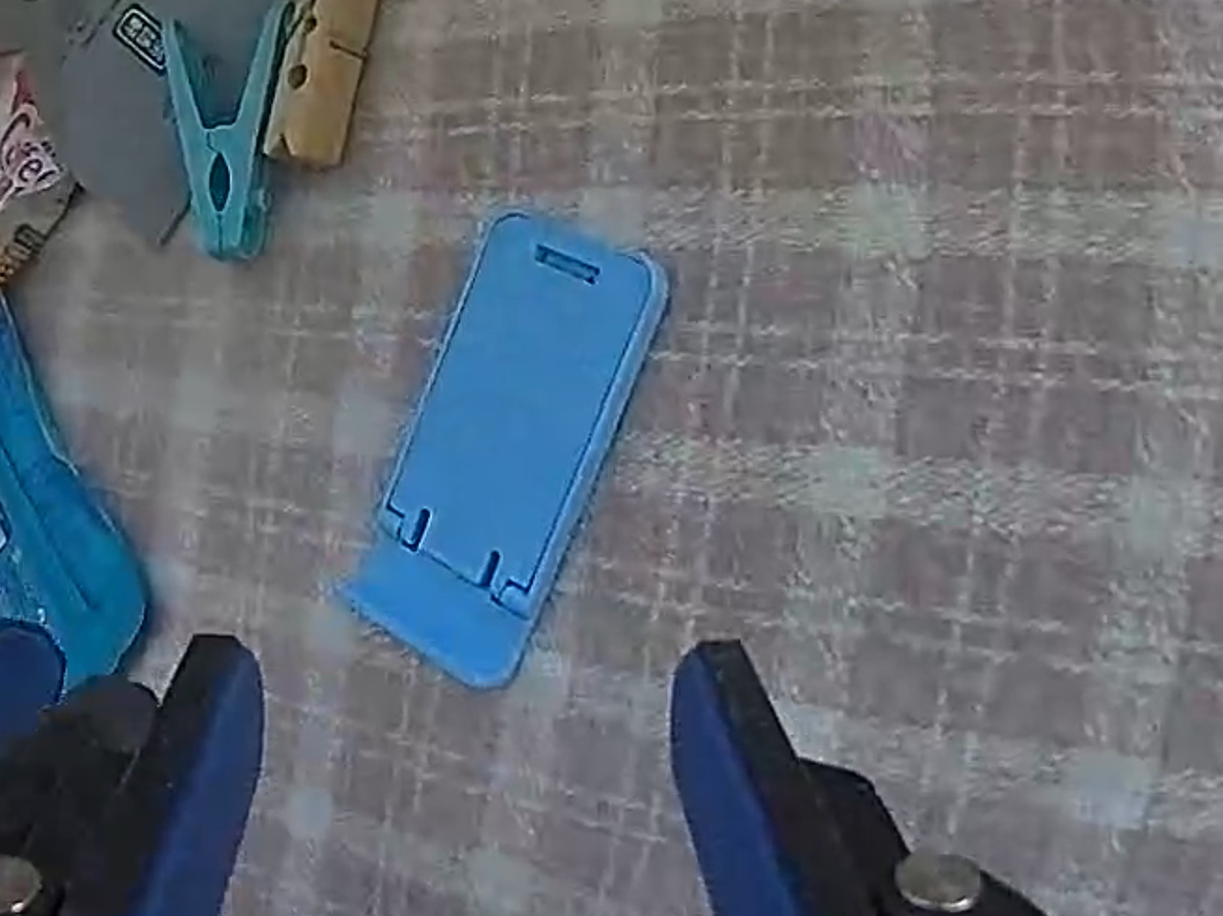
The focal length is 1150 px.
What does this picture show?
A blue folding phone stand lies on a plaid cloth between the open jaws of a gripper, with a few other small items off to the left.
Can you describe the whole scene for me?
A flat blue plastic phone stand rests on a brownish-pink and pale plaid cloth, with the black and blue jaws of a gripper reaching in from the bottom. At the upper left are a teal plastic clothespin and a wooden one beside a grey item and part of a printed wrapper. A shiny blue object is partly visible along the left edge, while the right side is mostly bare cloth.
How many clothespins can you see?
There are two clothespins.
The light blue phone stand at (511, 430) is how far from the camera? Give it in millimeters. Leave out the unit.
187
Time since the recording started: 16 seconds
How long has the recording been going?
16 seconds
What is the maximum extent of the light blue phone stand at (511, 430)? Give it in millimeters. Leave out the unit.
75
